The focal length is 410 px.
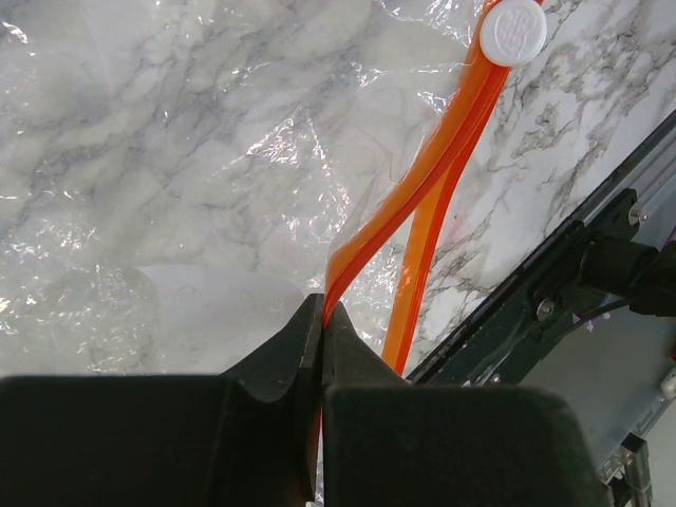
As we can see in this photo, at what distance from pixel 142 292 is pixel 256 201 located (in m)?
0.089

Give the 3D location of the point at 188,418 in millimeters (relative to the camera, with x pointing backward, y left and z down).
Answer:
(-31, 12, 12)

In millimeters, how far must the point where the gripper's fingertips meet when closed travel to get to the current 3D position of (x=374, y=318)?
208

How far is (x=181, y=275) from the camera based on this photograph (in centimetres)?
25.8

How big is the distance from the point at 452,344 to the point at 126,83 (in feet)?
1.158

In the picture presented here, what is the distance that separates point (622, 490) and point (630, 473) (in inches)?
2.27

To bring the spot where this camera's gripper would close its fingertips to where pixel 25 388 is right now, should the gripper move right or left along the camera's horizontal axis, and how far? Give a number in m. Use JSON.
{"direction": "left", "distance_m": 0.019}

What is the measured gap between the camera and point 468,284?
0.401 meters

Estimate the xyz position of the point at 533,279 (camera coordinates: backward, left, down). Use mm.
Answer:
(-451, -211, 23)

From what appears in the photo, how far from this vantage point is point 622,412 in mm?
700

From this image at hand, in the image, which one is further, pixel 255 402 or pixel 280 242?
pixel 280 242

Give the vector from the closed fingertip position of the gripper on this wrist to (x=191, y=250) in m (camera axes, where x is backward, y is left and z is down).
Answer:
(-0.108, 0.086, -0.024)

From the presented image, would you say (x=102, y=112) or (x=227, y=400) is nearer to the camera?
(x=227, y=400)

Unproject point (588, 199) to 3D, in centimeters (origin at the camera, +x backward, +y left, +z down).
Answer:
(-46.8, -28.3, -6.8)

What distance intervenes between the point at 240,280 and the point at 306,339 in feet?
0.618

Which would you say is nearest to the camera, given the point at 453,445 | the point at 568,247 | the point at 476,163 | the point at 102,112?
the point at 453,445

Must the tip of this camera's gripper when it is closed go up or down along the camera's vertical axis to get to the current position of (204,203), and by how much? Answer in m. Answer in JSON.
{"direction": "up", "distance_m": 0.053}

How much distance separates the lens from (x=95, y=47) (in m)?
0.204

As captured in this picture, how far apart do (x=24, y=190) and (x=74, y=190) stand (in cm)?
2.1

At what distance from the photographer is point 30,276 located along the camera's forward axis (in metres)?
0.217

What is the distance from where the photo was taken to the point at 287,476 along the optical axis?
0.210 feet

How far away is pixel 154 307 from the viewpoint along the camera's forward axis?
0.255m

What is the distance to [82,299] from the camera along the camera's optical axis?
0.767 ft

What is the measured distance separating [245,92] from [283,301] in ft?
0.467

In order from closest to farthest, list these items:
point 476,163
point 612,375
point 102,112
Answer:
point 102,112 < point 476,163 < point 612,375

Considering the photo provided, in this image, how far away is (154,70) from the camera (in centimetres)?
21.9

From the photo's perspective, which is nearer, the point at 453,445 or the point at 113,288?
the point at 453,445
